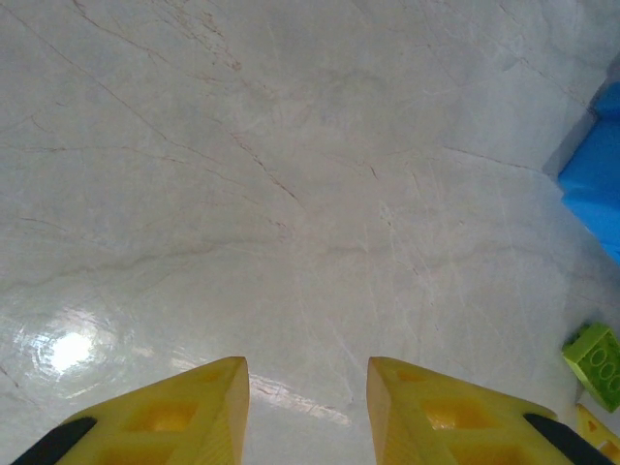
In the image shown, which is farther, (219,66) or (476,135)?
(476,135)

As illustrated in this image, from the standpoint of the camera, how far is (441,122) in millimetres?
185

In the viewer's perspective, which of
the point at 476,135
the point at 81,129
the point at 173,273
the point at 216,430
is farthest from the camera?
the point at 476,135

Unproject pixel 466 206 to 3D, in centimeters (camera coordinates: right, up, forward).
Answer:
(8.6, 1.4, 20.1)

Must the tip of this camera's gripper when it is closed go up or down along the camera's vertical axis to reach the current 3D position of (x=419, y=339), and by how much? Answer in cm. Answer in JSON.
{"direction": "down", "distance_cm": 2.4}

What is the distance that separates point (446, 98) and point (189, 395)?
0.173m

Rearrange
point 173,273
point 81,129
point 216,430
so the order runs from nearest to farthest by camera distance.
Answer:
point 216,430
point 81,129
point 173,273

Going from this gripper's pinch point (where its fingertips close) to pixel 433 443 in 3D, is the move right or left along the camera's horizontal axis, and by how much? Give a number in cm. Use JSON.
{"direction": "right", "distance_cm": 1.8}

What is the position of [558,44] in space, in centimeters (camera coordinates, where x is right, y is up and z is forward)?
(13.0, 9.7, 19.3)

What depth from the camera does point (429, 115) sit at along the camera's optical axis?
0.183m

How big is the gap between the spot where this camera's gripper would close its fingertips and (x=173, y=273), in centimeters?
9.7

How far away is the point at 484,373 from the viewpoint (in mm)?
234

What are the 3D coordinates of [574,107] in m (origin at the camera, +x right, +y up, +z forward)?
(0.147, 0.069, 0.205)

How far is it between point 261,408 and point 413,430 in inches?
6.10

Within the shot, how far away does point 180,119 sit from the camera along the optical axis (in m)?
0.154

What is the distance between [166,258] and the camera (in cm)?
16.5

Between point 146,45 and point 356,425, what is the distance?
0.708ft

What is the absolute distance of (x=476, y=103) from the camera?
0.188m

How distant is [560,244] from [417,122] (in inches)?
4.89

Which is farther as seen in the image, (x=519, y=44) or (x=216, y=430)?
(x=519, y=44)

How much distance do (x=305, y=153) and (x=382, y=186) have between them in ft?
0.137

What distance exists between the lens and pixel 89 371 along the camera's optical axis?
0.168 meters

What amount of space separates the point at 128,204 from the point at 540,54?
0.692 ft

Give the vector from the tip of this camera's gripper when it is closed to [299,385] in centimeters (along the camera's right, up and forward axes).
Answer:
(-0.3, -4.4, 10.7)

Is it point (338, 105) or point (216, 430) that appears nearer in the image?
point (216, 430)

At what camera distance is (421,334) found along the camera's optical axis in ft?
0.700

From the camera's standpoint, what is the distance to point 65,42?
0.137 meters
